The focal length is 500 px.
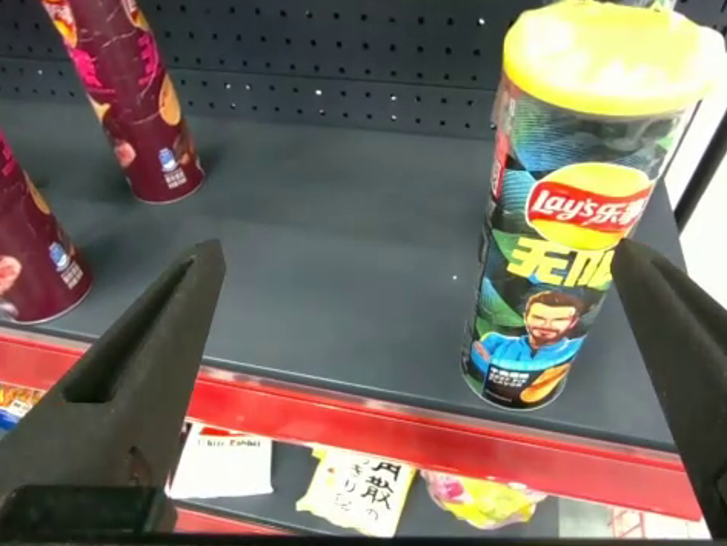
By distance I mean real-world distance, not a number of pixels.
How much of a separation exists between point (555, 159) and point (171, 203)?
37.0cm

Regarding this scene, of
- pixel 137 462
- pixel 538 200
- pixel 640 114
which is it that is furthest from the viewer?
pixel 538 200

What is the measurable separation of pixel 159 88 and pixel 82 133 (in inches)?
8.34

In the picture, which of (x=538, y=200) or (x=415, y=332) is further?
(x=415, y=332)

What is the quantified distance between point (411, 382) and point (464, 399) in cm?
3.3

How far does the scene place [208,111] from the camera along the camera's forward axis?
543mm

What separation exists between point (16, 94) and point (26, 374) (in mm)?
403

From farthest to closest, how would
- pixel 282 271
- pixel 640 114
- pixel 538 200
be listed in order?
1. pixel 282 271
2. pixel 538 200
3. pixel 640 114

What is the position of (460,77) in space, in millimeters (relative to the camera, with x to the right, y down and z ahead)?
(87, -176, 454)

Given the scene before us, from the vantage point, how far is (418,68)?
0.458m

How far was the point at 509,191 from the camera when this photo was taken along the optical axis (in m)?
0.183

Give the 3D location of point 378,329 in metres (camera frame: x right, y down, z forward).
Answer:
(0.010, 0.038, 0.335)

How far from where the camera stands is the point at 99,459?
0.070 m

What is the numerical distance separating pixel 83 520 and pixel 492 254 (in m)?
0.179

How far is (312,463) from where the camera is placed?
0.696 m

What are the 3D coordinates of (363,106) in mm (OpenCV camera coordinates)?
(0, -163, 499)

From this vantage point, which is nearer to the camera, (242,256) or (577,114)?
(577,114)

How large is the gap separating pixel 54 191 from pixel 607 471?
506mm

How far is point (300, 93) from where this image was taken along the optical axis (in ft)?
1.653

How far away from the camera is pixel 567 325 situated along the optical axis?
0.221 m

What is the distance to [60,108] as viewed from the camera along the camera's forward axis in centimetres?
58.7

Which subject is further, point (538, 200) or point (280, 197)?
point (280, 197)

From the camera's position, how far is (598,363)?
306 mm
